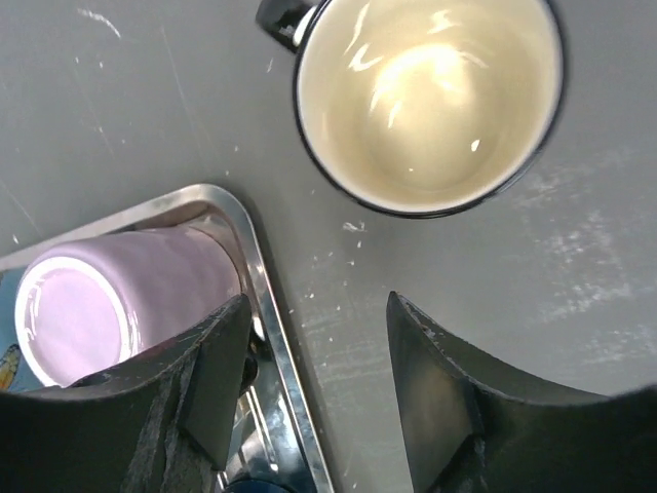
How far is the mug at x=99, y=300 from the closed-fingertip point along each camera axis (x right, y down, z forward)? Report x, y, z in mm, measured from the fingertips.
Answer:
(-102, 3, 35)
